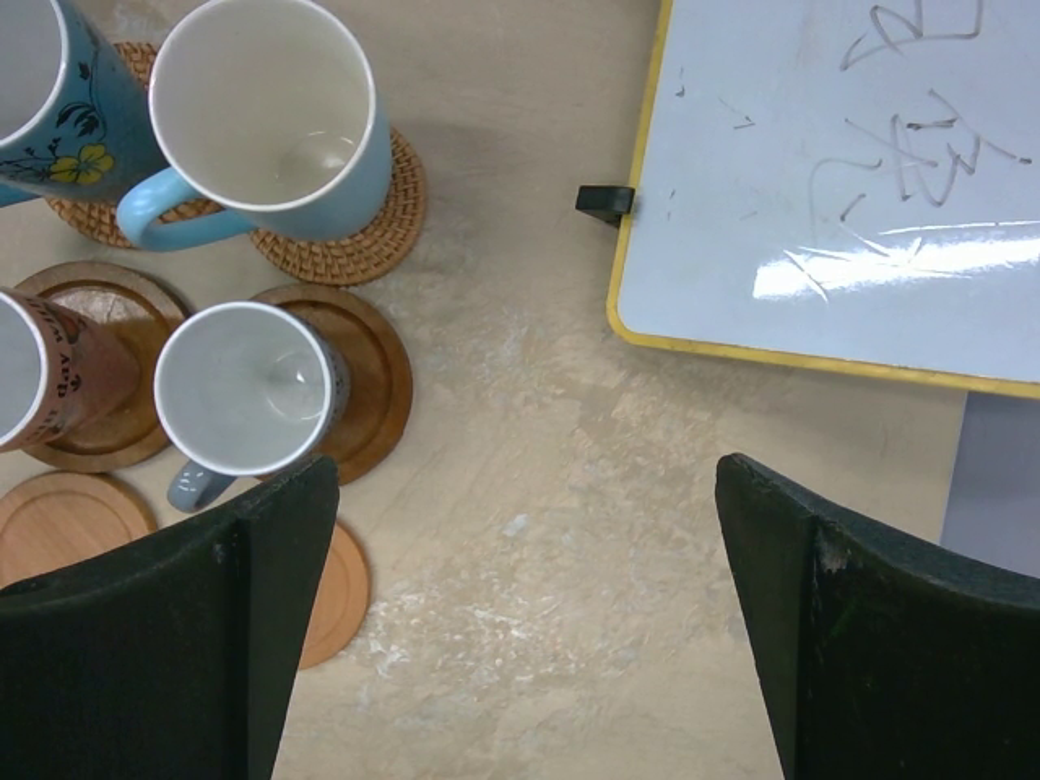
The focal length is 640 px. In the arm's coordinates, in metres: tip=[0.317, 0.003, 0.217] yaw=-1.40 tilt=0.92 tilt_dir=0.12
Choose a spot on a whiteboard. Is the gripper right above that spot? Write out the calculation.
Whiteboard: at (839, 182)
Spot straight below the gripper: (504, 435)
Error right in the image ~ 0.147 m
Error up in the image ~ 0.116 m
Image right, in the arm's axes = (cos(yaw), sin(yaw)) = (cos(-1.40), sin(-1.40)) = (0.170, -0.985)
Image up, in the arm's axes = (-sin(yaw), cos(yaw)) = (0.985, 0.170)
Move = error right * image right + error up * image up = 0.147 * (0.170, -0.985) + 0.116 * (0.985, 0.170) = (0.139, -0.125) m
Goal = tip + move = (0.317, 0.003) + (0.139, -0.125) = (0.456, -0.122) m
Distance to move = sqrt(0.139**2 + (-0.125)**2) = 0.187 m
Lined up (within 0.02 m)? 0.187 >= 0.02, so no
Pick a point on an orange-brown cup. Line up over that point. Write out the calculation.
Orange-brown cup: at (67, 372)
Spot straight below the gripper: (504, 435)
Error right in the image ~ -0.180 m
Error up in the image ~ 0.029 m
Image right, in the arm's axes = (cos(yaw), sin(yaw)) = (cos(-1.40), sin(-1.40)) = (0.170, -0.985)
Image up, in the arm's axes = (-sin(yaw), cos(yaw)) = (0.985, 0.170)
Move = error right * image right + error up * image up = -0.180 * (0.170, -0.985) + 0.029 * (0.985, 0.170) = (-0.002, 0.182) m
Goal = tip + move = (0.317, 0.003) + (-0.002, 0.182) = (0.315, 0.185) m
Distance to move = sqrt((-0.002)**2 + 0.182**2) = 0.182 m
Lined up to begin with (within 0.02 m)? 0.182 >= 0.02, so no
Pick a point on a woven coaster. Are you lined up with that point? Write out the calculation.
Woven coaster: at (91, 218)
Spot straight below the gripper: (504, 435)
Error right in the image ~ -0.218 m
Error up in the image ~ 0.115 m
Image right, in the arm's axes = (cos(yaw), sin(yaw)) = (cos(-1.40), sin(-1.40)) = (0.170, -0.985)
Image up, in the arm's axes = (-sin(yaw), cos(yaw)) = (0.985, 0.170)
Move = error right * image right + error up * image up = -0.218 * (0.170, -0.985) + 0.115 * (0.985, 0.170) = (0.076, 0.234) m
Goal = tip + move = (0.317, 0.003) + (0.076, 0.234) = (0.393, 0.237) m
Distance to move = sqrt(0.076**2 + 0.234**2) = 0.246 m
Lined up (within 0.02 m)? 0.246 >= 0.02, so no
